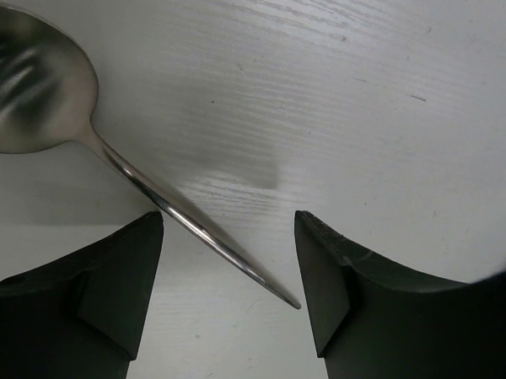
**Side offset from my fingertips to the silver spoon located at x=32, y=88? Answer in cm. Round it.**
left 6

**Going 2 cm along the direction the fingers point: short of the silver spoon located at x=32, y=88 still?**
Nope

